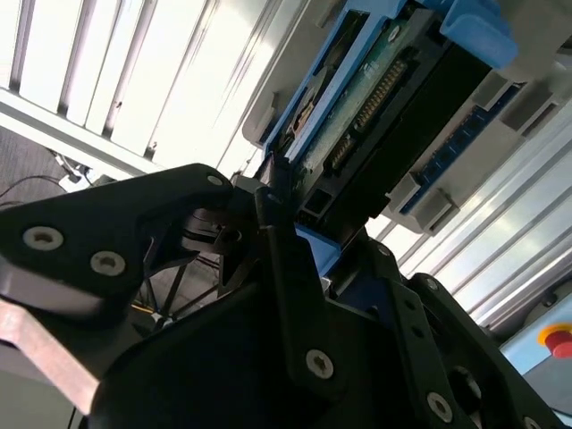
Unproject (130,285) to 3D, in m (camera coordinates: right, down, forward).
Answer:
(-0.029, 0.014, 0.067)

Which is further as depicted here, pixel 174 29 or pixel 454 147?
pixel 454 147

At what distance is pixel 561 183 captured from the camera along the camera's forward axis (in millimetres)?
331

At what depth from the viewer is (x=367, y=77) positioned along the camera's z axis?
12.0cm

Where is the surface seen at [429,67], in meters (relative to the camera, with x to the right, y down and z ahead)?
(0.042, -0.042, 0.102)

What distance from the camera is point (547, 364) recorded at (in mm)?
414

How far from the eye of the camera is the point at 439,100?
0.341 feet

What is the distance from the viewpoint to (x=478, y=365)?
0.095 meters

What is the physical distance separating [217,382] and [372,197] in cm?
8.0

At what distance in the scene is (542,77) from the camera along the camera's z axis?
273mm

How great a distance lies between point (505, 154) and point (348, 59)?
24.5 centimetres

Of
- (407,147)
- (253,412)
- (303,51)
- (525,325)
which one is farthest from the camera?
(525,325)

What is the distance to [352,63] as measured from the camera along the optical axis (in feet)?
0.434

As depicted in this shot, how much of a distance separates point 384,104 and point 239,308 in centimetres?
7.5

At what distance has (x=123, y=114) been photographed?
0.310 metres

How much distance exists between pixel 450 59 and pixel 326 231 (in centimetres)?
6.5

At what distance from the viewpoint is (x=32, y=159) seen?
126.0cm

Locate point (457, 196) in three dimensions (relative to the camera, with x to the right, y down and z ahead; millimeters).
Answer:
(163, -16, 332)

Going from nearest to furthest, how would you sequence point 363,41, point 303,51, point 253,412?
point 253,412 < point 363,41 < point 303,51

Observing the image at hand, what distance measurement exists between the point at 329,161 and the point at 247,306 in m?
0.061

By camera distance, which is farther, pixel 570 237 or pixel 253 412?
pixel 570 237

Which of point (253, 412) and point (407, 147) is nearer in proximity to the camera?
point (253, 412)
